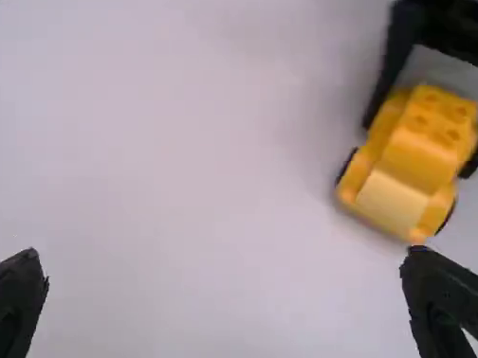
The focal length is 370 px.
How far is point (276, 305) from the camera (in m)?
0.203
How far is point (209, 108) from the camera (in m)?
0.270
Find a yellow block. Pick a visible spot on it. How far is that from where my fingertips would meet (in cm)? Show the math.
Where the fingertips would meet: pixel (224, 268), depth ≈ 9.5 cm
Yellow block: pixel (396, 183), depth ≈ 19.7 cm
Forward = object depth - fingertip depth = 19.7 - 9.5 = 10.2 cm
Right of the fingertips ≈ 9.3 cm
Down from the fingertips ≈ -0.8 cm
Distance = √(forward² + right² + down²) = √(10.2² + 9.3² + (-0.8)²) = 13.8 cm
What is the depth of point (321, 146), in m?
0.254
